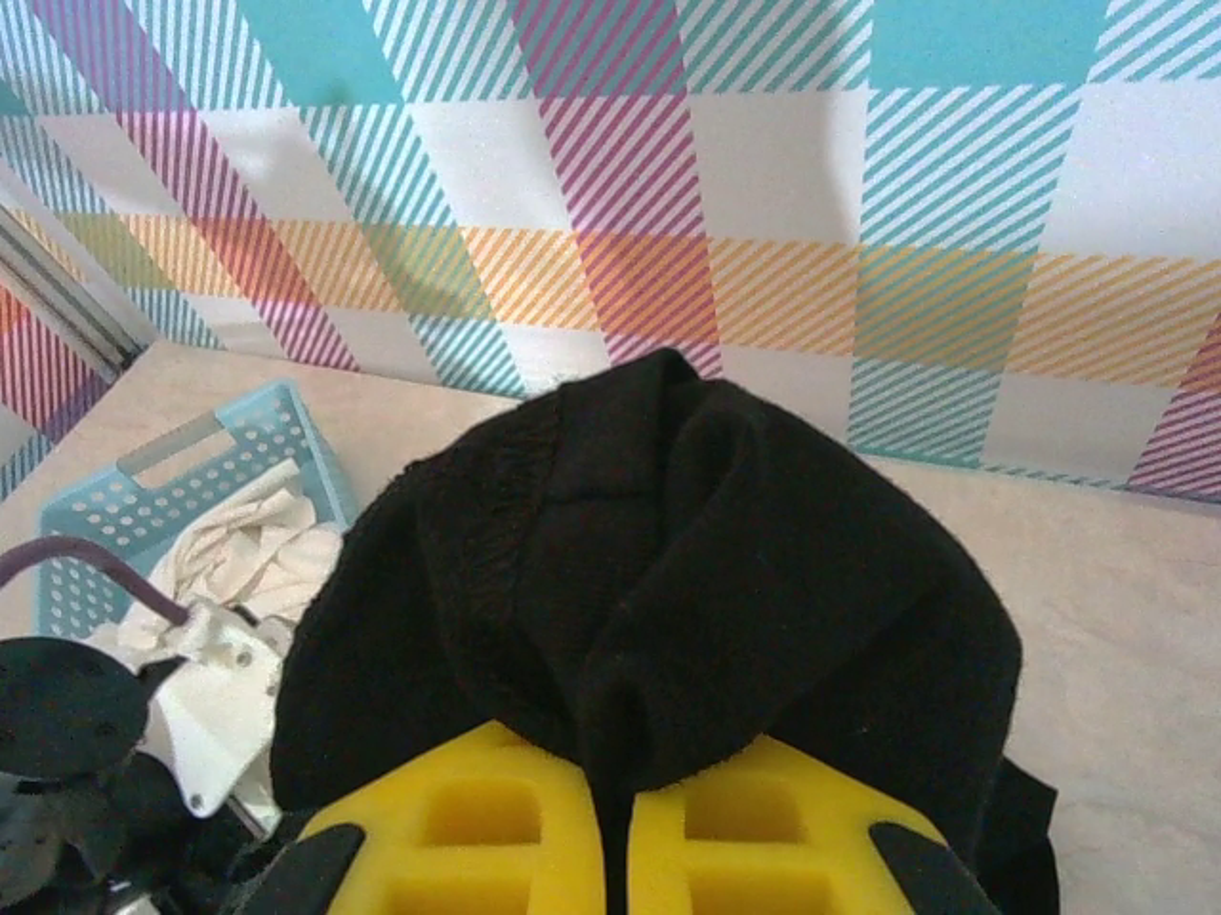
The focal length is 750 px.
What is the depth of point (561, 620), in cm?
7.4
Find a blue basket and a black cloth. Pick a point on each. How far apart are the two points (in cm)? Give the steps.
Blue basket: pixel (117, 513), depth ≈ 60.2 cm
Black cloth: pixel (645, 572), depth ≈ 7.5 cm
Offset across the image ≈ 39.8 cm
Depth offset = 60.2 - 7.5 = 52.7 cm
Total distance = √(offset across the image² + depth offset²) = √(39.8² + 52.7²) = 66.0 cm
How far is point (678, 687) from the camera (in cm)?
6.9
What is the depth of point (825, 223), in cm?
40.7
